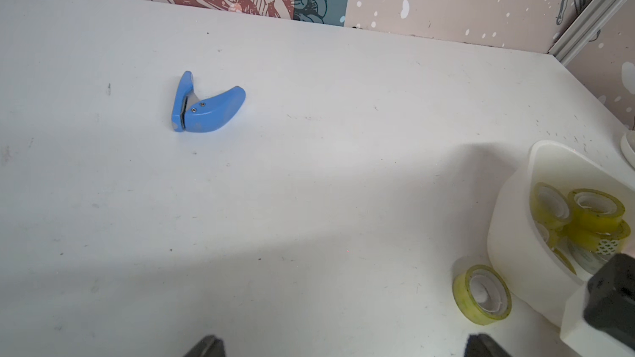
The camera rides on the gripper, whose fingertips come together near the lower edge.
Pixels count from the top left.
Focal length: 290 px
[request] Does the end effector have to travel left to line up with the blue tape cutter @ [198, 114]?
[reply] Yep
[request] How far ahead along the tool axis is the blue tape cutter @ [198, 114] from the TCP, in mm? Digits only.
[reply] 174
